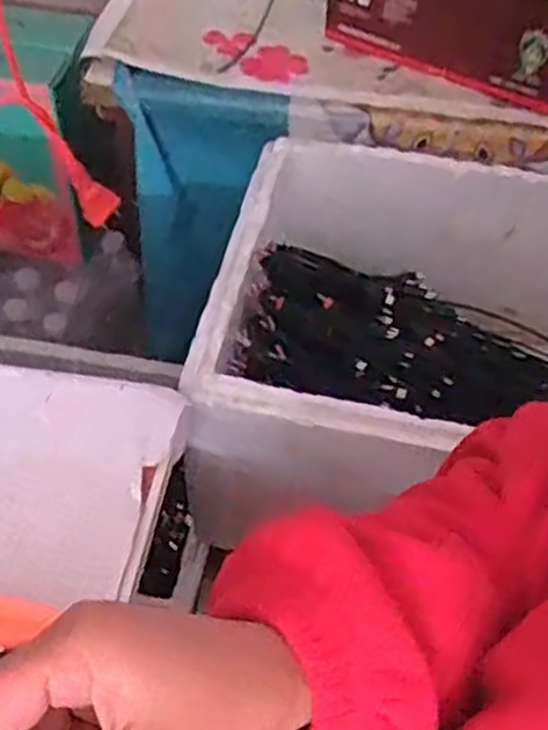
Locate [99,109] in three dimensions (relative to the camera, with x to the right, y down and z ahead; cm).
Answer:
(-17.1, -23.5, 86.5)

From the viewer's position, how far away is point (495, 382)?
69.3 cm

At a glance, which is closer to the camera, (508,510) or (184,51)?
(508,510)

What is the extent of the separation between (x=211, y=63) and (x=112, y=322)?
0.544 metres

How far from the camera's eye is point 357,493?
2.203ft

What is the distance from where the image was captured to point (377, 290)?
2.424ft

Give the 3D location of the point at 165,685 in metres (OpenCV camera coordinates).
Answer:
(-0.035, 0.103, 0.246)

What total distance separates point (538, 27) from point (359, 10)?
0.172 meters

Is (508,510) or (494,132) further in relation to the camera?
(494,132)

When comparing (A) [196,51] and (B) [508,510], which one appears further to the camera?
(A) [196,51]

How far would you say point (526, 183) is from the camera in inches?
32.26

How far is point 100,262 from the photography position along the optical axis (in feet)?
3.764

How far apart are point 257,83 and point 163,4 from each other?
0.518 feet

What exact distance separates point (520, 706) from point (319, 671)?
0.244ft

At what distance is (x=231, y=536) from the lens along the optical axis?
0.752m

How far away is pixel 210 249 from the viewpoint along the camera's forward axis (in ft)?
3.041

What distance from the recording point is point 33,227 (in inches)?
43.23

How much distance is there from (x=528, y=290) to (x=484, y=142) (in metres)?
0.163

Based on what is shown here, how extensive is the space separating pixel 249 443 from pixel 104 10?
0.605 m

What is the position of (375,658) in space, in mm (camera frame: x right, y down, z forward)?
(36, 104, 272)

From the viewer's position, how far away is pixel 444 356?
0.709 metres
